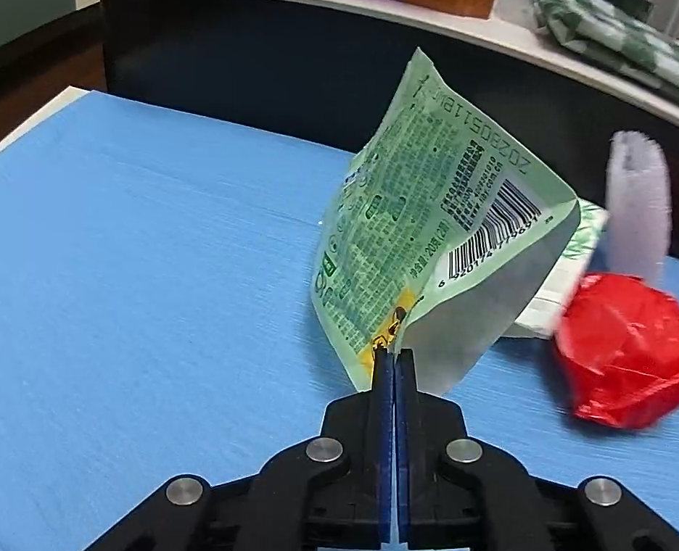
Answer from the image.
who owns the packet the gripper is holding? can't tell from the photo
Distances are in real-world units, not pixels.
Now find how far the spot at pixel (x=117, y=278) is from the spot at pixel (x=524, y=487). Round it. 20 cm
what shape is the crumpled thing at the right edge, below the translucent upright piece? It's a roughly round, crumpled ball shape.
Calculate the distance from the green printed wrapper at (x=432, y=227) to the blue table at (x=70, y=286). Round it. 18 cm
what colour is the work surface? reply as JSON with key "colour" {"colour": "blue"}
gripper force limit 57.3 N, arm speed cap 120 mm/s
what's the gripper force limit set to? 57.3 N
